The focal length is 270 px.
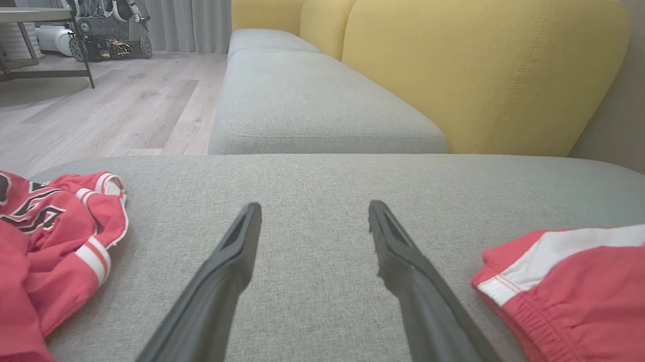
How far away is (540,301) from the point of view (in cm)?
16.5

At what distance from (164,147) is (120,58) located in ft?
7.075

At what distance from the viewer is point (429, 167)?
16.02 inches

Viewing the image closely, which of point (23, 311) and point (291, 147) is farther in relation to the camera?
point (291, 147)

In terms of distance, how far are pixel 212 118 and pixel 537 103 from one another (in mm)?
1406

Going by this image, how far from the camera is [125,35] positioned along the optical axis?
2.572 m

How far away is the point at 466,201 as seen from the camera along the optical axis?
32.2 cm

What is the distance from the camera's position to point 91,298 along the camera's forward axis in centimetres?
17.7

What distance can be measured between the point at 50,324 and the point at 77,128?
1.487m

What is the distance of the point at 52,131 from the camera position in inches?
45.59

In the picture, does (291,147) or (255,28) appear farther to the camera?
(255,28)

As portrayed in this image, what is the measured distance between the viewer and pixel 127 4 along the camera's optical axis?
2.499 meters

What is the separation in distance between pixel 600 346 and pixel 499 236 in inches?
5.60

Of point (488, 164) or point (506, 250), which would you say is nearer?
point (506, 250)

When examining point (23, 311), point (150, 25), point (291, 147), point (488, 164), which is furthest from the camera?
point (150, 25)

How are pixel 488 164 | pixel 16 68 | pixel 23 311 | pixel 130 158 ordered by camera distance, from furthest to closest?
1. pixel 16 68
2. pixel 488 164
3. pixel 130 158
4. pixel 23 311

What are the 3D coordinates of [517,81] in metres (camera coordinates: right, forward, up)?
(0.411, 0.579, 0.211)

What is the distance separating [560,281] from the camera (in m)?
0.169

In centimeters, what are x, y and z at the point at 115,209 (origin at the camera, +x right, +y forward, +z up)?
(-17.6, 22.2, -2.4)

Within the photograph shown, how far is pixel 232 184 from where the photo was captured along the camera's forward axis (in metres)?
0.313

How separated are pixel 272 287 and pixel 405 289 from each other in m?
0.148

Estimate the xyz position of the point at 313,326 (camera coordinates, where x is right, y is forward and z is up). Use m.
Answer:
(-0.006, 0.179, -0.098)

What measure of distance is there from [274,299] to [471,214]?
23.1cm
